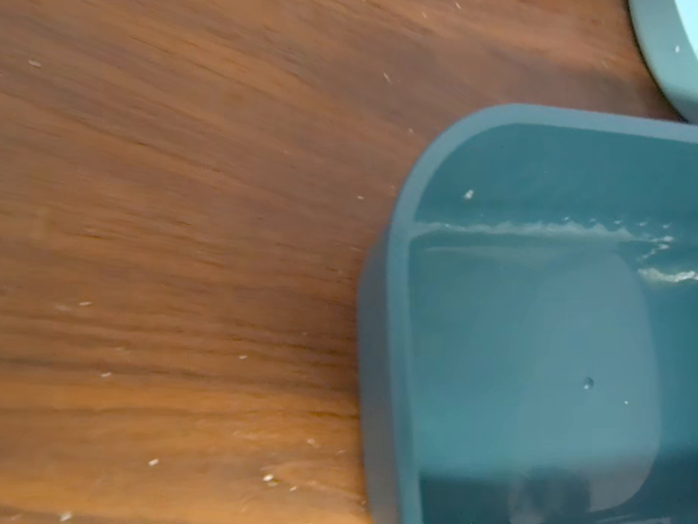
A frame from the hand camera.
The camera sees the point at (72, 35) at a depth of 0.19m.
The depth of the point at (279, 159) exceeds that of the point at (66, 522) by 0.04m.
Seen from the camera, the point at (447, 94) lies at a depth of 0.23m.
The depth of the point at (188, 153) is 0.20m.
